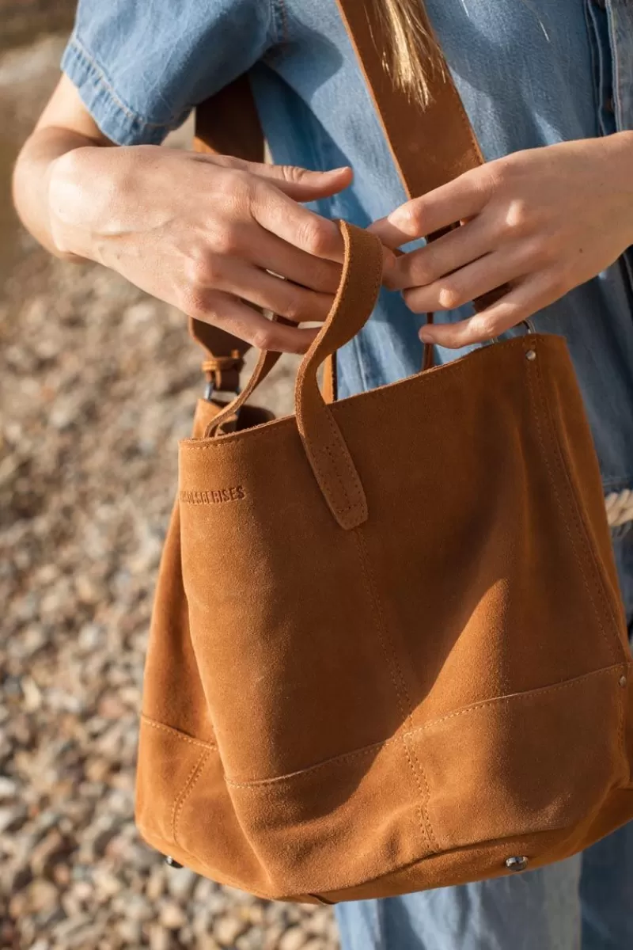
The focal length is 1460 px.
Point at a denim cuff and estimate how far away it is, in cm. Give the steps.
Position in the image: (111, 101)
Opposite edges: (62, 55), (158, 144)
Span in the image = √((158 - 62)² + (144 - 55)²) = 131 px
Actual span ≈ 8.2 cm
Depth = focal length × actual span / span in the image = 1460 × 8.2 / 131 = 91.4 cm
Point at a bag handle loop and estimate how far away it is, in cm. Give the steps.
Position in the image: (308, 393)
Opposite edges: (337, 521), (351, 224)
Span in the image = √((351 - 337)² + (521 - 224)²) = 297 px
Actual span ≈ 16.1 cm
Depth = focal length × actual span / span in the image = 1460 × 16.1 / 297 = 79.1 cm
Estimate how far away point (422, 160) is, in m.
0.816
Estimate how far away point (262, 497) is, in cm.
80.4
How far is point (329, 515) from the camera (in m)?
0.812
